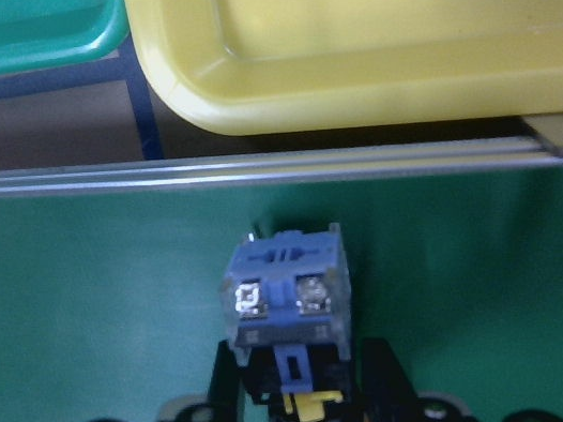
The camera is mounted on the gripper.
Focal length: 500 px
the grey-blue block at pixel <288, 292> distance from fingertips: 5 centimetres
